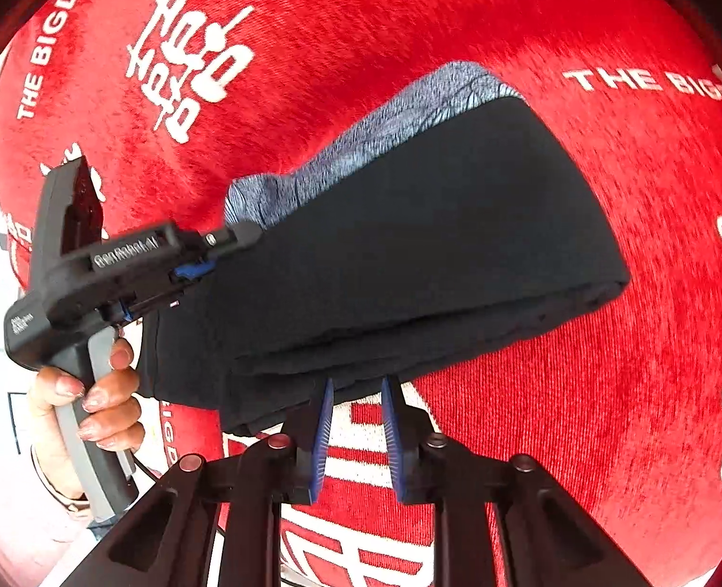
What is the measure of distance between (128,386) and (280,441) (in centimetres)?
13.4

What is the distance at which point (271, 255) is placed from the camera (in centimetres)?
20.9

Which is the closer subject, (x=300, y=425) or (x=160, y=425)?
(x=300, y=425)

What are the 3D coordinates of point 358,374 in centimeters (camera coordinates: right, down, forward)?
(-0.2, 5.0, 17.8)

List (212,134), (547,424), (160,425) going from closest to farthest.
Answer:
(547,424) < (212,134) < (160,425)

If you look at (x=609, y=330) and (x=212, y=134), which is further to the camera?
(x=212, y=134)

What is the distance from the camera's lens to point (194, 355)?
0.302 metres

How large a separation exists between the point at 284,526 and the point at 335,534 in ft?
0.195

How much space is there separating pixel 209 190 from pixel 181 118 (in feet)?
0.347

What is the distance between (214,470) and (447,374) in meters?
0.135

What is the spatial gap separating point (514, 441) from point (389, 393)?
8.9 centimetres

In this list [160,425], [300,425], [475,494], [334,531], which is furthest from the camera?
[160,425]

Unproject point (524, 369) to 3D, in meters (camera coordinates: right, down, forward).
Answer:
(0.091, 0.041, 0.140)

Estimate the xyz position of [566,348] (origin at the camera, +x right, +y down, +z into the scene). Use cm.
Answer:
(11.2, 2.8, 12.9)

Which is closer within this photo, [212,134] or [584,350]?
[584,350]

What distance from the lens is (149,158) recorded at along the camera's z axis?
262 mm

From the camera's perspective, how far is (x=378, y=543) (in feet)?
0.509

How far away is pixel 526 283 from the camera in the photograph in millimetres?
133

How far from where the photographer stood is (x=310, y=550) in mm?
183

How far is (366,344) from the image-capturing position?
170mm

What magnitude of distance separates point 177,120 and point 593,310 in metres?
0.392

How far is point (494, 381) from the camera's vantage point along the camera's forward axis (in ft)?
0.486

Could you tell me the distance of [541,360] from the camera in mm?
137
